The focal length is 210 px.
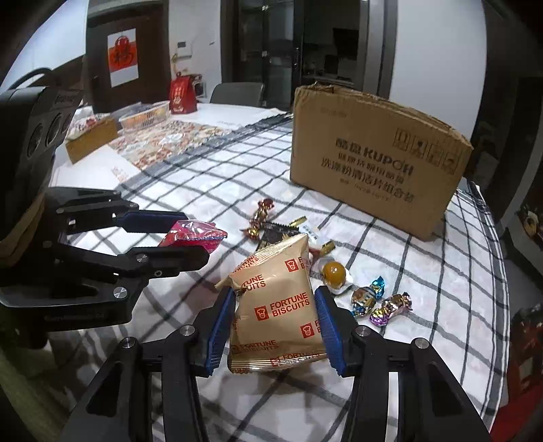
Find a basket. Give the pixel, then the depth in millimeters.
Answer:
[146, 116], 665 millimeters

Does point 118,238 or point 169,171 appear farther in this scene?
point 169,171

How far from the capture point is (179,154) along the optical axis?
1.394 ft

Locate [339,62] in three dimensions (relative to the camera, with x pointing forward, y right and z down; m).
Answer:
(2.612, 1.130, -2.999)

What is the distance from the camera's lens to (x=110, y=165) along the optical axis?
437 mm

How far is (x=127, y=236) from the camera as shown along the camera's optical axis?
0.243 meters

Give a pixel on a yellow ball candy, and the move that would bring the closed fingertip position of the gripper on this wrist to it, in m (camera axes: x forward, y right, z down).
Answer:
(334,272), offset (0.067, 0.057, 0.001)

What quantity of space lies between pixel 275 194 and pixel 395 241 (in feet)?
0.601

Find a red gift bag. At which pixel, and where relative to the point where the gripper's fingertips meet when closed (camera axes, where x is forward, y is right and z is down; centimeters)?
[182,95], offset (60.2, -42.3, -66.5)

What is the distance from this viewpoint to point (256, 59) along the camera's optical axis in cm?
141.2

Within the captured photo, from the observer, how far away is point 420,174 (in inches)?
7.63

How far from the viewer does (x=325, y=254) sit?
0.746 feet

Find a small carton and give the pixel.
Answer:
(92, 139)

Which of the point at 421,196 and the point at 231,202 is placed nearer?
the point at 421,196

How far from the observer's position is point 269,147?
441mm

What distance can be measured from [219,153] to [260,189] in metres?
0.176

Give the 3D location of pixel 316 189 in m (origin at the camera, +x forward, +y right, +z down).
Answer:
(0.309, 0.063, -0.068)

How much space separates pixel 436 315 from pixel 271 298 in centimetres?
19.9

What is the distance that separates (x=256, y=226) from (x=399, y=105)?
12.28 inches

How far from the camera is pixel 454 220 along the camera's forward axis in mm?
281

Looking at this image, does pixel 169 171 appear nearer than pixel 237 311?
No

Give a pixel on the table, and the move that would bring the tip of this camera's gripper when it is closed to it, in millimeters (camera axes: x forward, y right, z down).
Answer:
[217,112], offset (622, -241, -546)
